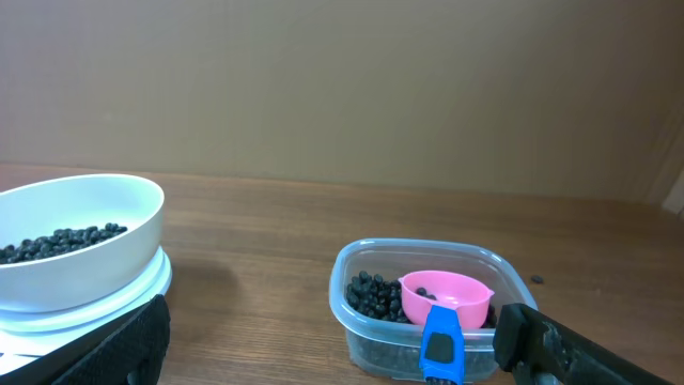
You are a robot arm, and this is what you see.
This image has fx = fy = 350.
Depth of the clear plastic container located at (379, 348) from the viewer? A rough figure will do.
26 cm
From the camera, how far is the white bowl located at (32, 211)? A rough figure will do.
35 cm
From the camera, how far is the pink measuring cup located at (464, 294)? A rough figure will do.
32 cm
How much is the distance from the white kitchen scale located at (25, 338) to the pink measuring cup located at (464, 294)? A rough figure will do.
37 cm
